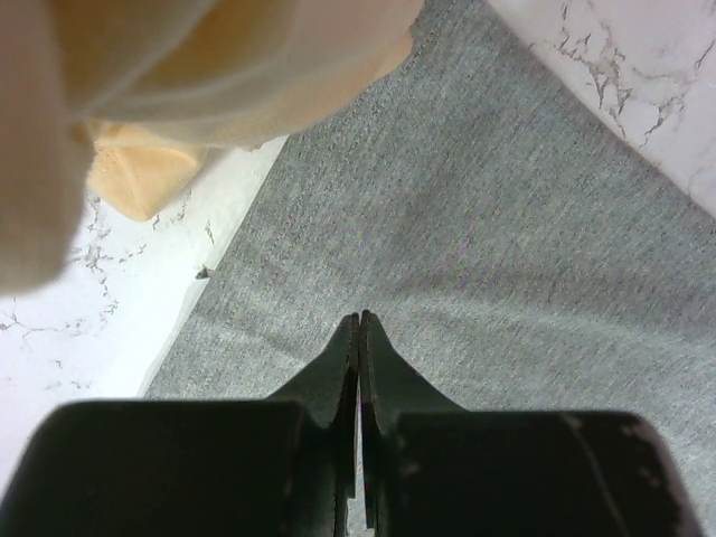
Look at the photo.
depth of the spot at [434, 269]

162 mm

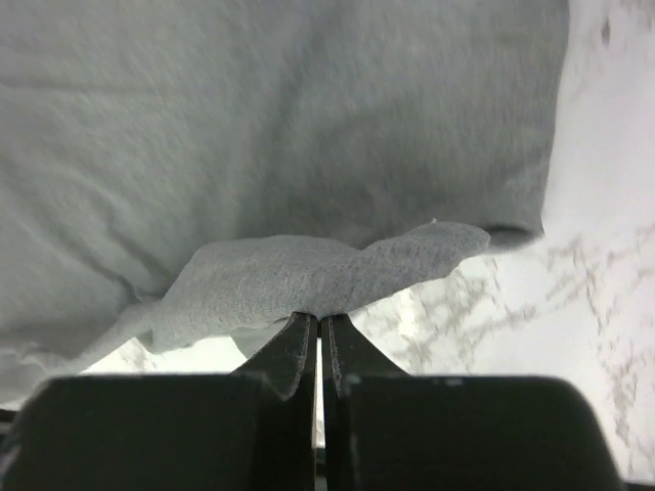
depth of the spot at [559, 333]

317 mm

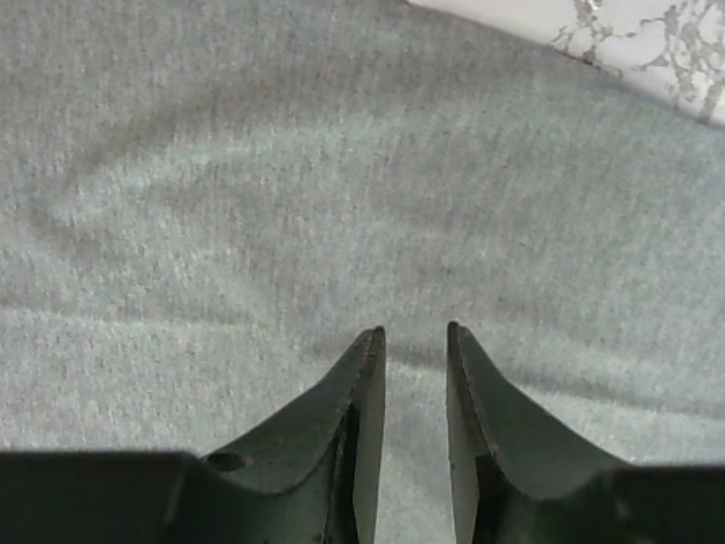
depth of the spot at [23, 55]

202 mm

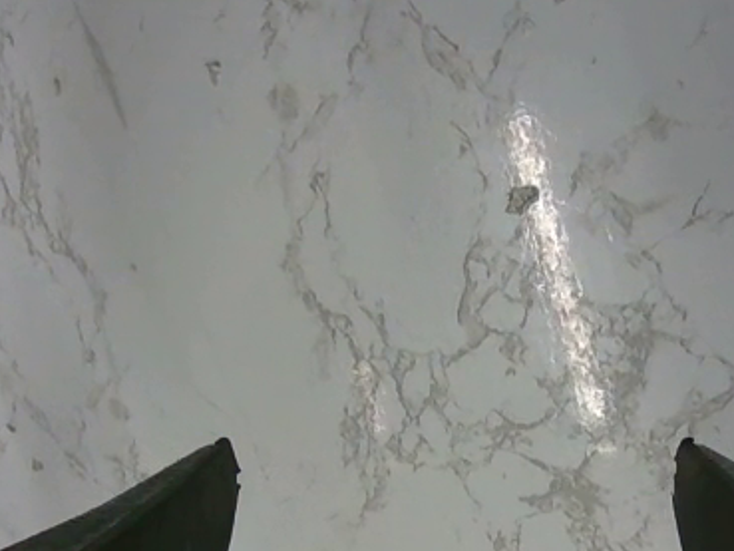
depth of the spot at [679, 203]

233 mm

